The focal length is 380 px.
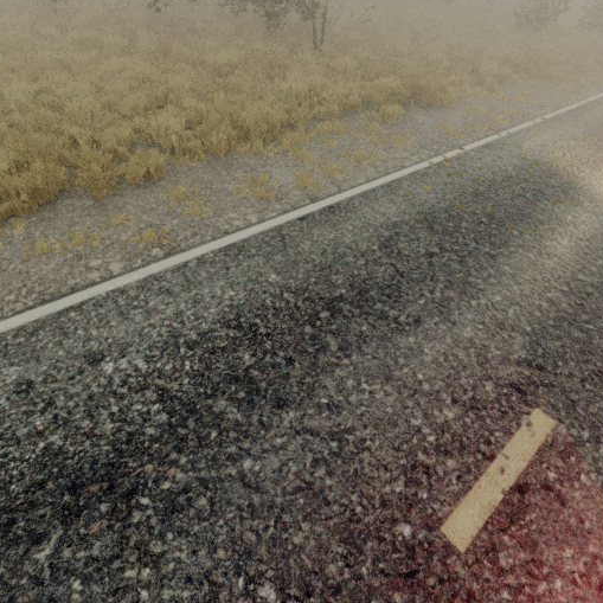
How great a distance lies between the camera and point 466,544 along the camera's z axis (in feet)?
8.79

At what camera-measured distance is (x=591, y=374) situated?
12.7 ft

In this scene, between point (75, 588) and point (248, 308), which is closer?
point (75, 588)

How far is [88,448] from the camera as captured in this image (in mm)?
2722

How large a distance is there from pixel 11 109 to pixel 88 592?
8267 mm

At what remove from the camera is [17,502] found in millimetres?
2422

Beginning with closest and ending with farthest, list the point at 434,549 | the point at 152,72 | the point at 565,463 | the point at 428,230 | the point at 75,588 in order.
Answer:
the point at 75,588, the point at 434,549, the point at 565,463, the point at 428,230, the point at 152,72

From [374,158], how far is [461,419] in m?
5.41

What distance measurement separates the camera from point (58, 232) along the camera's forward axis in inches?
182

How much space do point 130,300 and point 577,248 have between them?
5.84 meters

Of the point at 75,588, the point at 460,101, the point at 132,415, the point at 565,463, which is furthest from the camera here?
the point at 460,101

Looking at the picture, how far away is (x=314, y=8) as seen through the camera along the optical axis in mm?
12894

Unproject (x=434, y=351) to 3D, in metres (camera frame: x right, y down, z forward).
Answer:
(1.27, 0.47, 3.81)

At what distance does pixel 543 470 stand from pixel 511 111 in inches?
406

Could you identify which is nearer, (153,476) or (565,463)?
(153,476)

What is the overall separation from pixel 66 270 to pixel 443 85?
35.6ft

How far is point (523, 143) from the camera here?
27.3ft

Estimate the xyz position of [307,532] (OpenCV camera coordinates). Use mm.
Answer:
(27, 1497, 2571)

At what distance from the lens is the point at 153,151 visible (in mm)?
6479

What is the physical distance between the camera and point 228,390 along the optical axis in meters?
3.21

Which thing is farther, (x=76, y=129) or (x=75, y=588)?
(x=76, y=129)

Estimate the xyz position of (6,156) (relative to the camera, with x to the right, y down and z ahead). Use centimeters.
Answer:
(-422, -207, 502)

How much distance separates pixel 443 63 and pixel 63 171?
12591 mm
